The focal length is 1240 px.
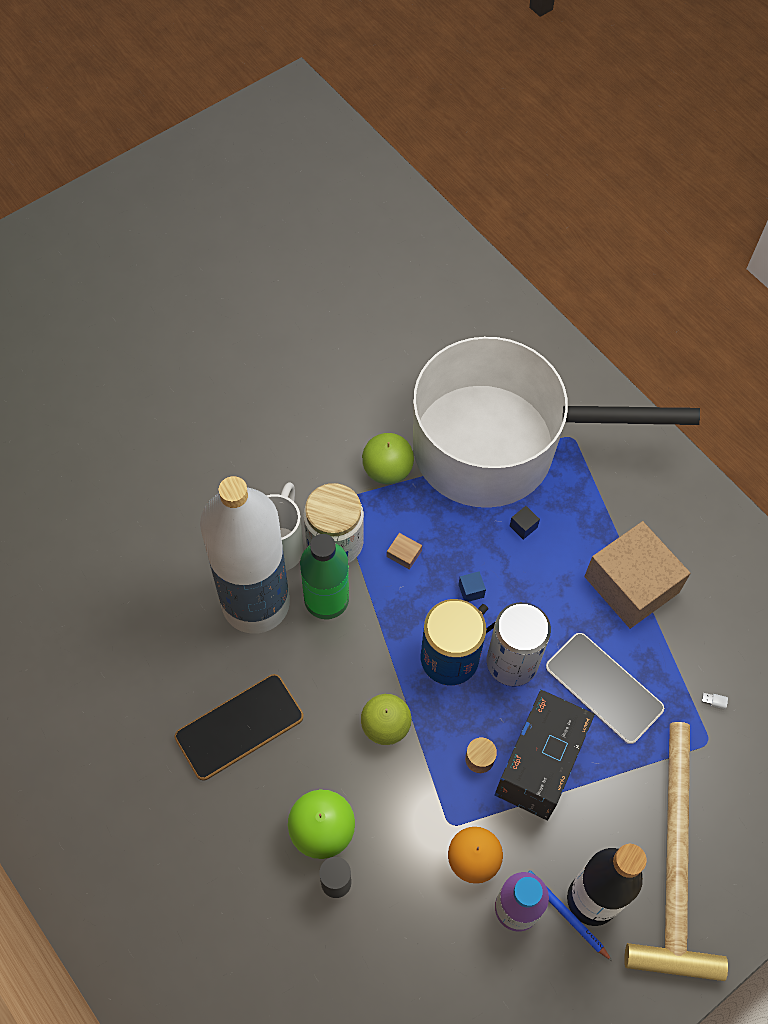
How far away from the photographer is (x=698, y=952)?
140.7cm

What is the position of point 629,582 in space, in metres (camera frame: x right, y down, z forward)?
(0.306, 0.088, 1.542)

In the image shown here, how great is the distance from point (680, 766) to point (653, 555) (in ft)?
0.862

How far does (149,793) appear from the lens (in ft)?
4.857

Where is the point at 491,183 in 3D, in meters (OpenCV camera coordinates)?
(0.239, -0.732, 2.751)

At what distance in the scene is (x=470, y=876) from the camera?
4.591ft

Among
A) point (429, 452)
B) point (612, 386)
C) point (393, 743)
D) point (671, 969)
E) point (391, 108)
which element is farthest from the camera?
point (391, 108)

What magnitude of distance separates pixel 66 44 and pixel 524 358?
1.817 metres

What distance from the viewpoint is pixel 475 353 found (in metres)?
1.672

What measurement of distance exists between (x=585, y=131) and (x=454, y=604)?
171.0 cm

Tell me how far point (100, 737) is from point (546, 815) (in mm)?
547

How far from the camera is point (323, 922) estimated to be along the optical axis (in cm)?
141.6

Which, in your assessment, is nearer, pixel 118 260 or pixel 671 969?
pixel 671 969

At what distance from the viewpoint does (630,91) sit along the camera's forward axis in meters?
2.883

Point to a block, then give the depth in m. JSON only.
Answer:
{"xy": [404, 551], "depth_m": 1.607}

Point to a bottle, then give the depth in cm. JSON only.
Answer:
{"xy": [607, 884], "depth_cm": 127.6}

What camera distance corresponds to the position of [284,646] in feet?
5.142

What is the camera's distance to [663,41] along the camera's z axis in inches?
116.47

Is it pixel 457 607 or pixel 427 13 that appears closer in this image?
pixel 457 607
